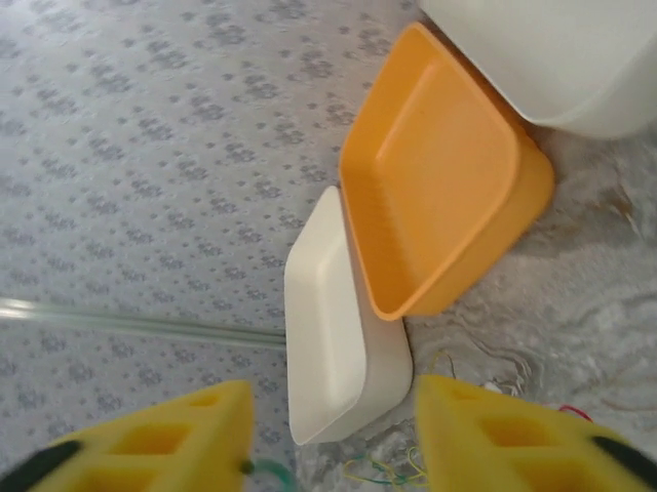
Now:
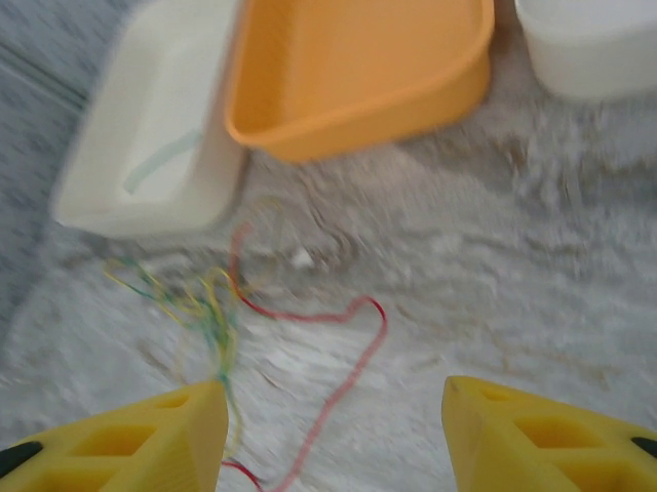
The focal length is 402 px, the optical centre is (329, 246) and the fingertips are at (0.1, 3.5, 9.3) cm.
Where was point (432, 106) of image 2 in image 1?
[513, 213]
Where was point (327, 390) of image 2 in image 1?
out of view
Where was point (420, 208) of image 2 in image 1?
[565, 296]
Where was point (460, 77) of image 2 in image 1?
[513, 186]
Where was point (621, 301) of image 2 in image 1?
out of view
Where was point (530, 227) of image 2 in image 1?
out of view
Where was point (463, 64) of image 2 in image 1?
[511, 176]
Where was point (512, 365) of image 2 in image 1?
out of view
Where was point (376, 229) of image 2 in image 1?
[538, 334]
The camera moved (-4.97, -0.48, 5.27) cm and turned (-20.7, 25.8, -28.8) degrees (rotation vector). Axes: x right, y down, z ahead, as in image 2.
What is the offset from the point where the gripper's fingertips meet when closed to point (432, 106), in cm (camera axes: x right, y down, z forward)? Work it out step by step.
In image 1: (513, 213)
Lens distortion: small
Without the rotation = (513, 213) rotated by (20.7, -25.8, 28.8) degrees = (360, 120)
Disparity in x = 360 - 432 = -72 px
Pixels from centre = 360 - 329 = 31 px
Depth = (focal length · move right - pixels from centre · move ahead) / disparity = (402 · (-4.97) - 31 · 5.27) / (-72) = (-1997.94 - 163.37) / (-72) = -2161.31 / (-72) = 30.0 cm
Right of the camera ≈ 7.7 cm
Down from the camera ≈ -10.6 cm
Offset = (right, down, depth) - fingertips = (7.7, -10.6, 30.0) - (0.1, 3.5, 9.3) = (7.6, -14.1, 20.7) cm
Is that point where the fingertips would close? no
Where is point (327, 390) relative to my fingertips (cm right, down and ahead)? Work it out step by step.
In image 1: out of view, so can't triangulate
Depth ≈ 31.5 cm
Right of the camera = (x - centre x) · depth / focal length = (327 - 329) · 31.5 / 402 = -0.2 cm
Down from the camera = (y - centre y) · depth / focal length = (390 - 246) · 31.5 / 402 = 11.3 cm
Offset = (right, down, depth) - fingertips = (-0.2, 11.3, 31.5) - (0.1, 3.5, 9.3) = (-0.3, 7.8, 22.2) cm
Is that point where the fingertips would close? no
